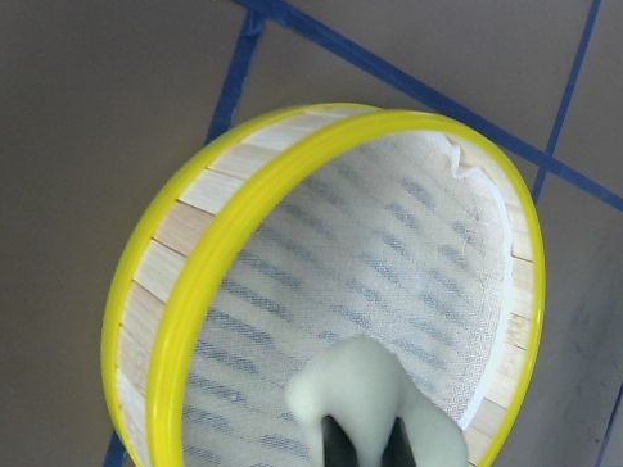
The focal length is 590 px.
Input: How much greater is the camera distance to the surface at [555, 453] than to the surface at [275, 300] in centimeters?
Output: 23.5 cm
Input: 50 cm — is the surface at [109, 113] closer than that to the camera? Write 1 for yes and 0 for no.
Output: 1
Input: what's the real distance the surface at [109, 113] to the surface at [609, 309]
Answer in centimeters.
Output: 44.8 cm
Input: Is the surface at [609, 309] located more distant from the camera compared to the surface at [437, 25]? Write 1 for yes and 0 for no.
Output: 1
Input: Hey, which is nearer the camera, the surface at [388, 465] or the surface at [116, 100]?
Output: the surface at [388, 465]
Input: Distance from the surface at [388, 465] to the surface at [275, 300] in centimeters?
Output: 14.3 cm
